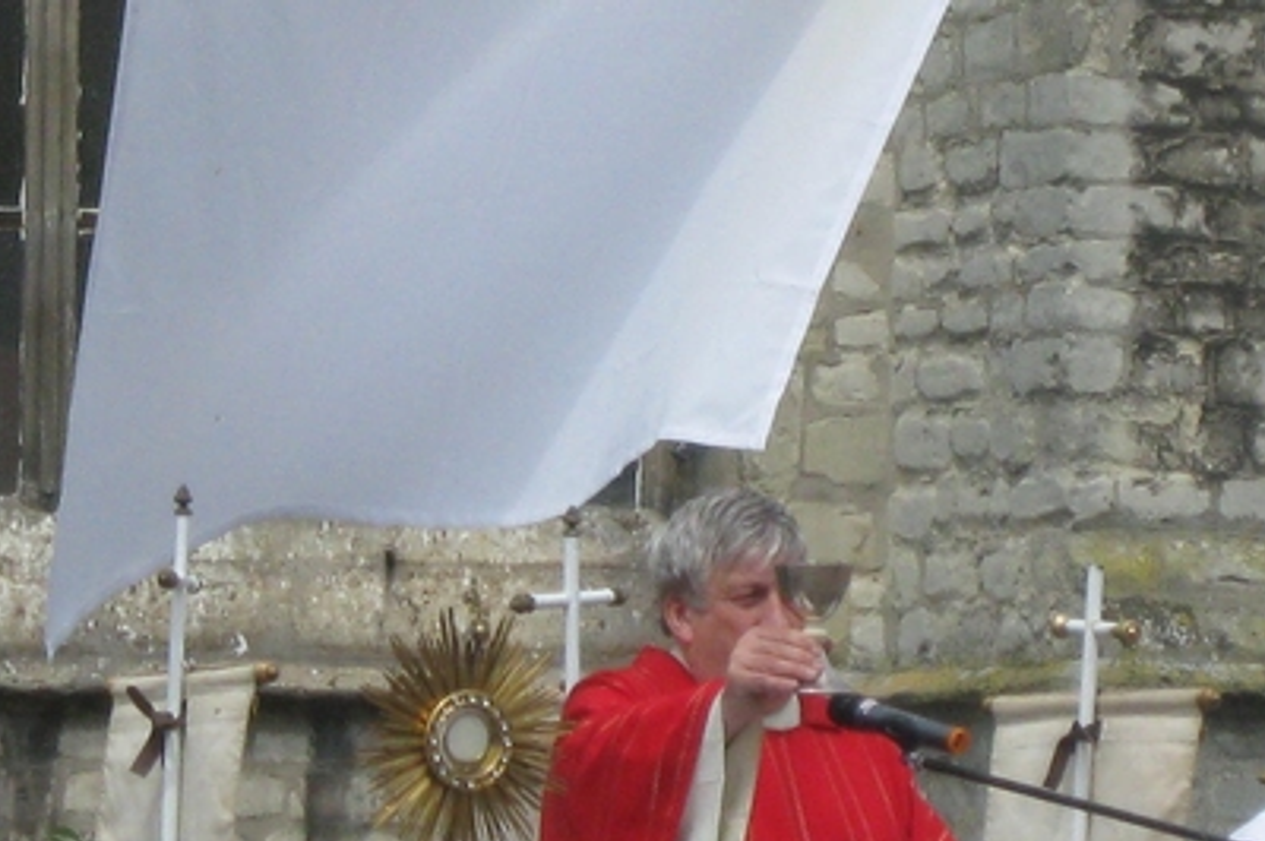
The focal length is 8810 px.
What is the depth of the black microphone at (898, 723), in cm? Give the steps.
Edge pixels: (827, 703), (966, 749)
Real size across the view ~ 17.3 cm
Size in the image = sqrt((966 - 827)**2 + (749 - 703)**2) = 146 px
Depth = focal length * real size / size in the image = 8810 * 17.3 / 146 = 1043.9 cm
